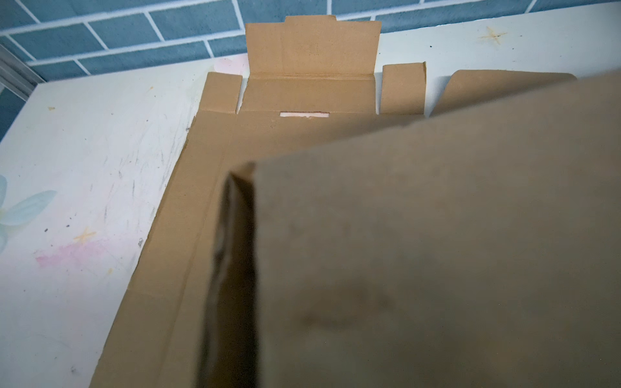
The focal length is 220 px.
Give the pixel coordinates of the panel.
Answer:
(437, 235)

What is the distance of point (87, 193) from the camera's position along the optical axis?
0.24m

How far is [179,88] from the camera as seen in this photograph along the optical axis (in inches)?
11.66

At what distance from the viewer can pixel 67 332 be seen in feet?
0.61

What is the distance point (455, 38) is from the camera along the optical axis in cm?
27.6

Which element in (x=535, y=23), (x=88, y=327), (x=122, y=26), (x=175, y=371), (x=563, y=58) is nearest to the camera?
(x=175, y=371)

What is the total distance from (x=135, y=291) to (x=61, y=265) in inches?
3.69

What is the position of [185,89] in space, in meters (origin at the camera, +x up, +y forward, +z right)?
(0.155, 0.294, -0.158)

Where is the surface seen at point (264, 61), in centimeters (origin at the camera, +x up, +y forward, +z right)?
(17.4, 27.0, -4.7)

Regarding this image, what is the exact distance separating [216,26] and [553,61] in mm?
422

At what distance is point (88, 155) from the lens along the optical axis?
26.7 centimetres

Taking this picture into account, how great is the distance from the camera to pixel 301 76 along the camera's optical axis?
271mm

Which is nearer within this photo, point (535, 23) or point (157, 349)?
point (157, 349)

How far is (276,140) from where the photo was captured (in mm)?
238

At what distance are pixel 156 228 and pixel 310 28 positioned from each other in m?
0.26

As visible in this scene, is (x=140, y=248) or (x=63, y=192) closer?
(x=140, y=248)

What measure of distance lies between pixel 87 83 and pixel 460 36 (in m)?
0.52

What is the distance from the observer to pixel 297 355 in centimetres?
7.6
